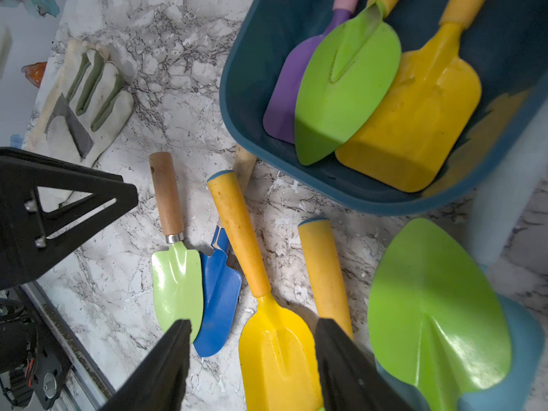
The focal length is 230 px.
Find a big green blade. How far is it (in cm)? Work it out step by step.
Location: (438, 328)
Opposite edges: (383, 367), (484, 275)
Size in the image = sqrt((484 - 383)^2 + (367 - 275)^2) = 137 px
Actual size ≈ 8.0 cm
Distance = focal length * actual size / size in the image = 230 * 8.0 / 137 = 13.4 cm
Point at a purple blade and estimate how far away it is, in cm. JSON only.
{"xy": [278, 116], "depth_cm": 20.1}
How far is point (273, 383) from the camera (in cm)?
19.2
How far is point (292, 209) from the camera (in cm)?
20.4
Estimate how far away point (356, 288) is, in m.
0.177
